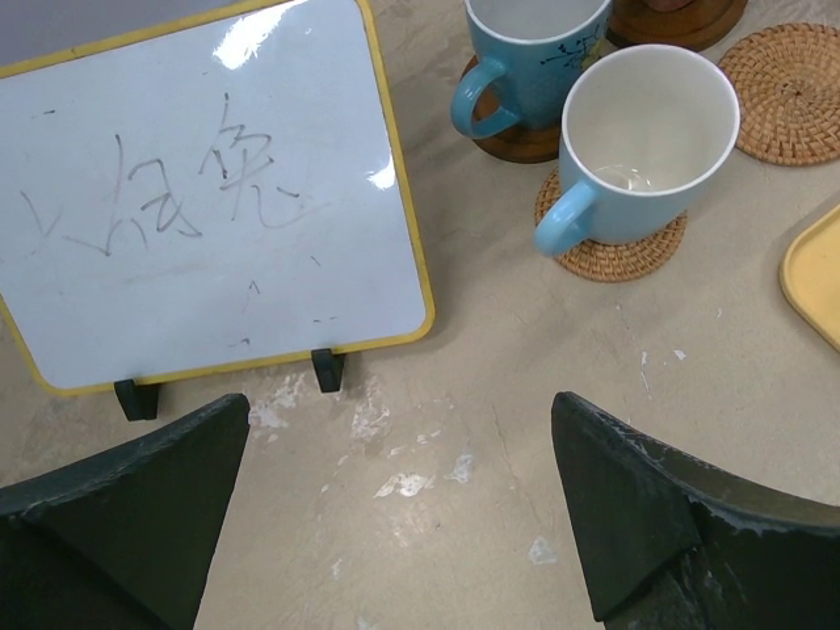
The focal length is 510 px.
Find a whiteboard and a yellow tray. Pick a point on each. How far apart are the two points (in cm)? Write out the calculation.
Whiteboard: at (208, 213), depth ~ 31.8 cm
Yellow tray: at (809, 274), depth ~ 31.7 cm
Offset in the image plane ~ 37.9 cm
Depth offset = 31.8 - 31.7 = 0.1 cm
Total distance = sqrt(offset in the image plane**2 + depth offset**2) = sqrt(37.9**2 + 0.1**2) = 37.9 cm
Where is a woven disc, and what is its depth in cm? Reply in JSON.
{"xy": [782, 68], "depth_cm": 34.7}
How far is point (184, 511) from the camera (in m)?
0.107
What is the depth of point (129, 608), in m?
0.087
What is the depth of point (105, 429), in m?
0.392
